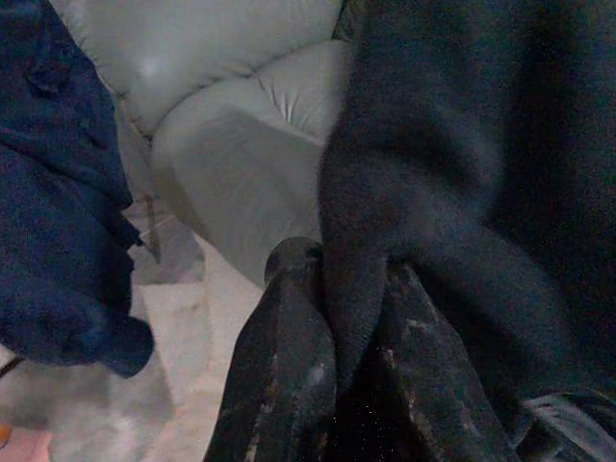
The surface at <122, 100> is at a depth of 24 inches.
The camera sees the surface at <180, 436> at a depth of 30 inches.
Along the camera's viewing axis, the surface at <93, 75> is 17 inches out.
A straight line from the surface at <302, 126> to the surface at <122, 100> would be 12 inches long.
